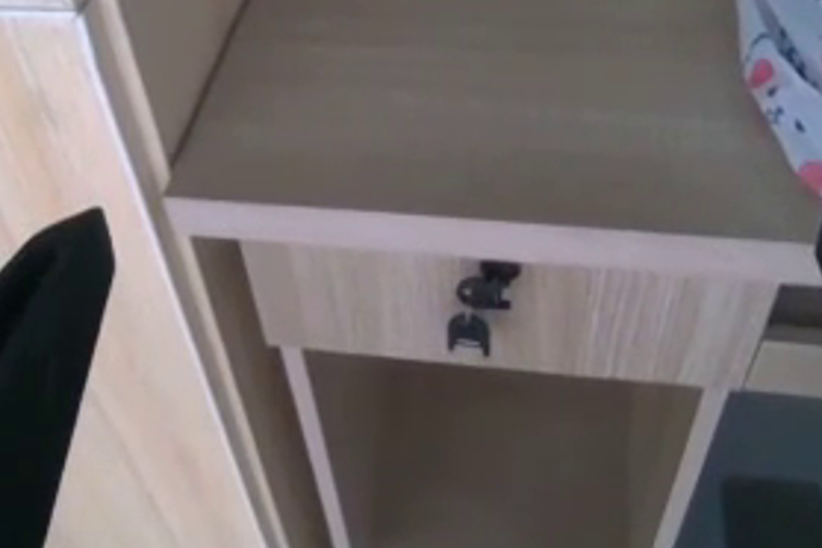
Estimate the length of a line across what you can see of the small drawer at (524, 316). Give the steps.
Real size: about 25.7 cm
Endpoints: (253, 294), (758, 336)
Size in the image = sqrt((758 - 253)^2 + (336 - 294)^2) = 507 px
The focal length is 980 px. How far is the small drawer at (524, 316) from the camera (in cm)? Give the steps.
Distance from the camera = focal length * real size / size in the image = 980 * 25.7 / 507 = 49.7 cm
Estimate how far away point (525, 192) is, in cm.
44.6
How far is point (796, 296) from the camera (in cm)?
47.5
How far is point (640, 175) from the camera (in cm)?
44.7
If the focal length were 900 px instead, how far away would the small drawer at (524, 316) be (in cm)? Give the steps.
Distance from the camera = focal length * real size / size in the image = 900 * 25.7 / 507 = 45.6 cm
